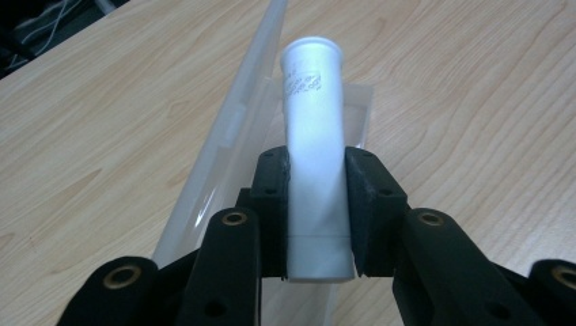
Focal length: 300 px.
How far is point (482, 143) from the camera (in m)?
0.18
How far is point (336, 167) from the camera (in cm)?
9.7
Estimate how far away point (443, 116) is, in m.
0.19
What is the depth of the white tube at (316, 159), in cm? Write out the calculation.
Actual size: about 1.8 cm
Endpoints: (289, 160), (344, 159)
Size in pixels = sqrt((344 - 289)^2 + (160 - 159)^2) = 55 px
Depth = focal length * actual size / size in pixels = 300 * 1.8 / 55 = 9.8 cm
